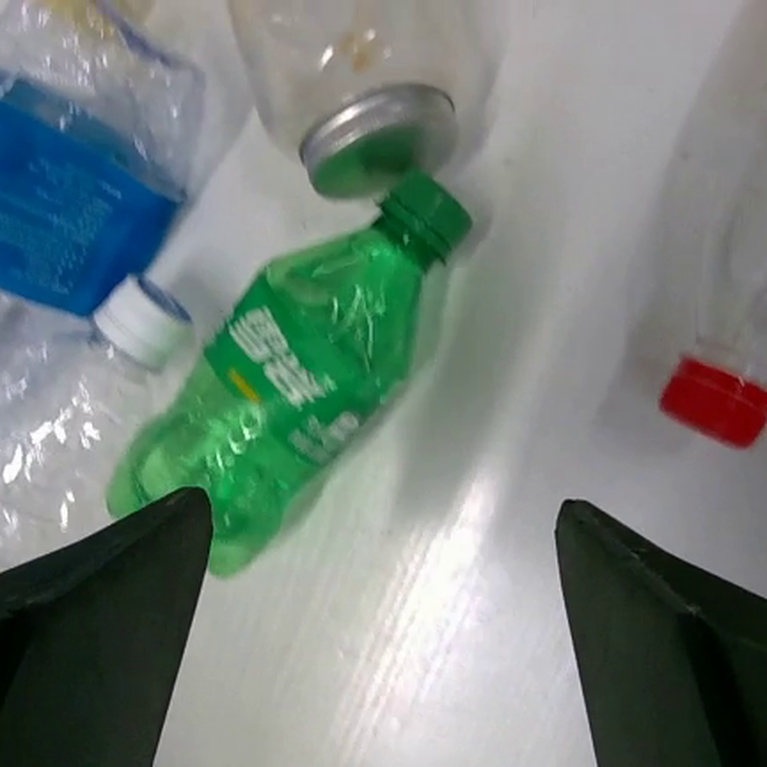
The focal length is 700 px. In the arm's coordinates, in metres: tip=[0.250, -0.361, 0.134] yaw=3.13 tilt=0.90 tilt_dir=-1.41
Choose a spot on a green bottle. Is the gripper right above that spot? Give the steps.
Green bottle: at (315, 347)
Spot straight below the gripper: (463, 477)
Error right in the picture ≈ -0.040 m
Error up in the picture ≈ 0.045 m
Picture right, in the arm's axes = (cos(yaw), sin(yaw)) = (cos(3.13), sin(3.13)) = (-1.000, 0.012)
Picture up, in the arm's axes = (-sin(yaw), cos(yaw)) = (-0.012, -1.000)
Move = error right · picture right + error up · picture up = -0.040 · (-1.000, 0.012) + 0.045 · (-0.012, -1.000) = (0.039, -0.045) m
Goal = tip + move = (0.250, -0.361) + (0.039, -0.045) = (0.289, -0.406) m
Length of the move = √(0.039² + (-0.045)²) = 0.060 m
Lined up (within 0.02 m)? 0.060 ≥ 0.02, so no
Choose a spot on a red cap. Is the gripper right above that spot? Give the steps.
Red cap: at (714, 400)
Spot straight below the gripper: (463, 477)
Error right in the picture ≈ 0.082 m
Error up in the picture ≈ 0.028 m
Picture right, in the arm's axes = (cos(yaw), sin(yaw)) = (cos(3.13), sin(3.13)) = (-1.000, 0.012)
Picture up, in the arm's axes = (-sin(yaw), cos(yaw)) = (-0.012, -1.000)
Move = error right · picture right + error up · picture up = 0.082 · (-1.000, 0.012) + 0.028 · (-0.012, -1.000) = (-0.082, -0.027) m
Goal = tip + move = (0.250, -0.361) + (-0.082, -0.027) = (0.168, -0.388) m
Length of the move = √((-0.082)² + (-0.027)²) = 0.086 m
Lined up (within 0.02 m)? 0.086 ≥ 0.02, so no
